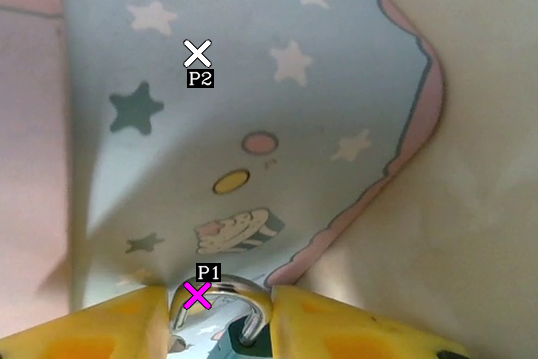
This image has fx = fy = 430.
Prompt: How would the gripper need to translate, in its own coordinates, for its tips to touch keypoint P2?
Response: Left 0.4 cm / up 5.7 cm / back 0.7 cm.

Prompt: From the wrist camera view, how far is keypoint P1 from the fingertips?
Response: 0.7 cm.

